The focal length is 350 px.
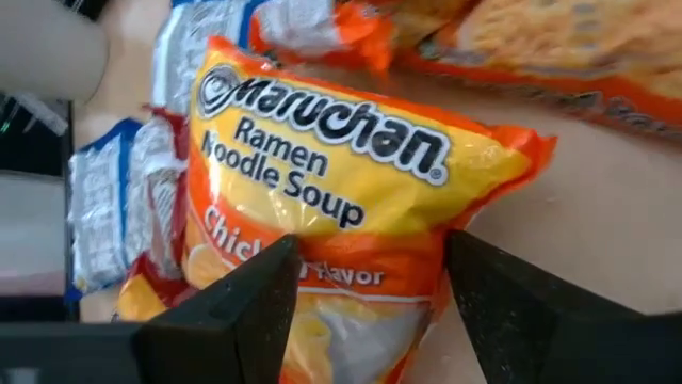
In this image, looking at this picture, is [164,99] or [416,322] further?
[164,99]

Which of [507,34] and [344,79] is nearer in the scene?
[507,34]

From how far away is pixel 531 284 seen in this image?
0.070m

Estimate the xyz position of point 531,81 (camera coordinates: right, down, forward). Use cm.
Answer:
(6.8, -3.9, 12.2)

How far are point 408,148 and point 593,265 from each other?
8.2 cm

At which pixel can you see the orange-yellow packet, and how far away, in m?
(341, 213), 0.099 m

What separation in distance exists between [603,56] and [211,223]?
0.135 m

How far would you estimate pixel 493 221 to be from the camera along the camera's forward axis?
13.9 cm

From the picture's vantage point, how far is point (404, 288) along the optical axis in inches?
3.87

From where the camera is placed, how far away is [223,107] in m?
0.125

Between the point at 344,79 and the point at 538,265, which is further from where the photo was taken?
the point at 344,79

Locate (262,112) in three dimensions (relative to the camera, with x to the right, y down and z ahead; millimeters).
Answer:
(-26, -27, 116)

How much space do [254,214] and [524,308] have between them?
0.259 ft

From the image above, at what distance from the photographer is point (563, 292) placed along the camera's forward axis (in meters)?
0.067

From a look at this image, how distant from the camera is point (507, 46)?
0.119 meters

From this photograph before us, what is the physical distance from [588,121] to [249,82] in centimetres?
12.4

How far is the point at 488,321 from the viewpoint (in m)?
0.082

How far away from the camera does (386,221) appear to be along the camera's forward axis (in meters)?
0.095
